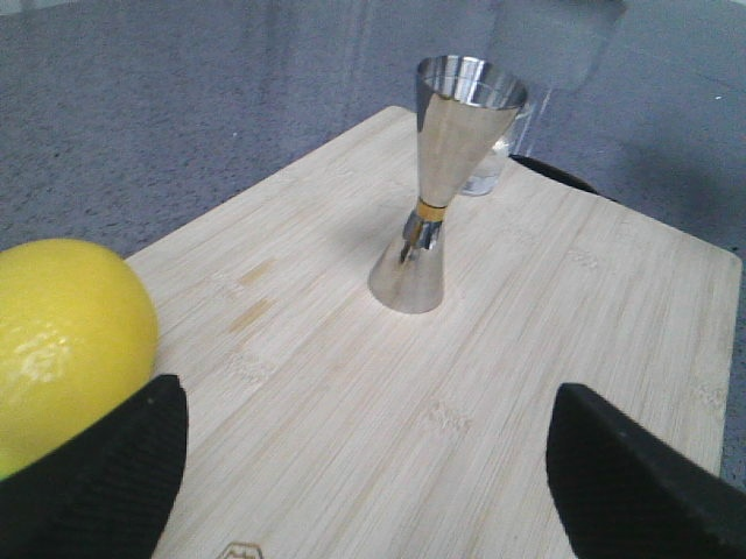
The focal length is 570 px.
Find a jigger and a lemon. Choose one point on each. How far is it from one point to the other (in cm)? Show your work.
Jigger: pixel (451, 82), depth ~ 24.4 cm
Lemon: pixel (78, 323), depth ~ 17.3 cm
Gap in the image plane ~ 15.3 cm
Depth gap = 24.4 - 17.3 = 7.1 cm
Total distance = sqrt(gap in the image plane**2 + depth gap**2) = sqrt(15.3**2 + 7.1**2) = 16.9 cm
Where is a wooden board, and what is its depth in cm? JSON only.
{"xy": [361, 430], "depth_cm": 23.3}
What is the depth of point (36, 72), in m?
0.439
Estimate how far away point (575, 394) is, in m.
0.105
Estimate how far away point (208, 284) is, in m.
0.280
